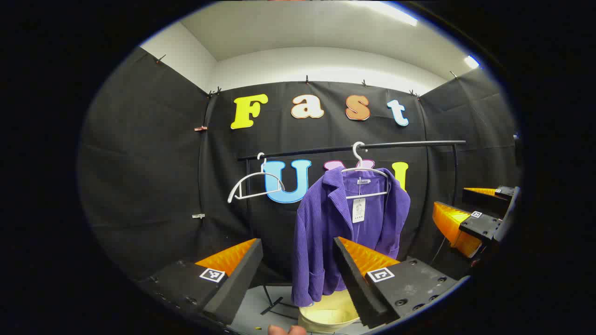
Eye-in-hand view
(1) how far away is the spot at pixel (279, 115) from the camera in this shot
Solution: ~39.0 inches
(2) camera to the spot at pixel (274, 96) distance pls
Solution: ~39.6 inches
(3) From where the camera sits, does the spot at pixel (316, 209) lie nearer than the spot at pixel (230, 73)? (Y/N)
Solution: Y
